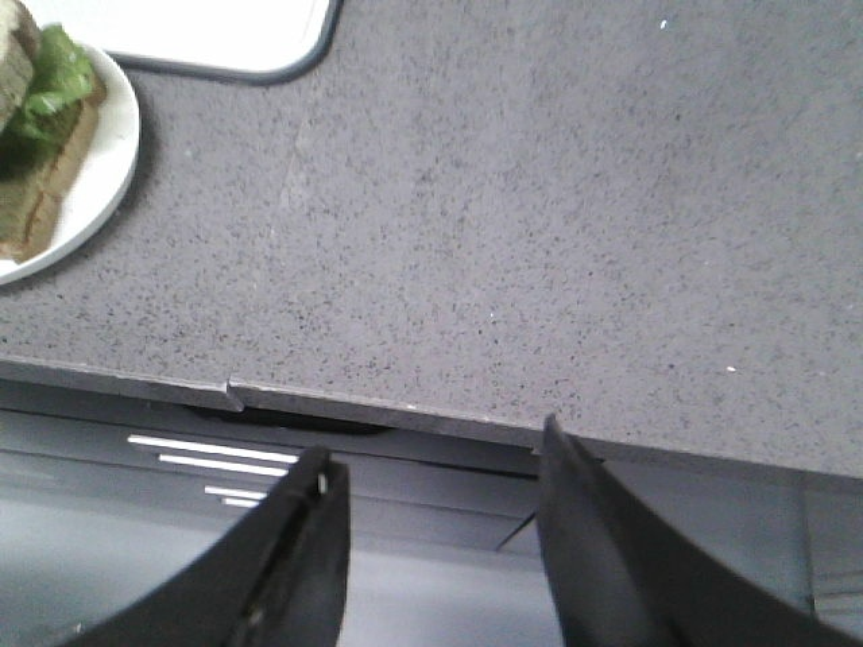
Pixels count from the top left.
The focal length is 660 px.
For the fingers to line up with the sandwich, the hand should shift 0.208 metres to the left.
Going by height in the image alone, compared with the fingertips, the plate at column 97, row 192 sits higher.
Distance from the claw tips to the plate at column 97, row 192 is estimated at 0.343 metres.
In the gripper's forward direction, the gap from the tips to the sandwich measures 0.280 metres.
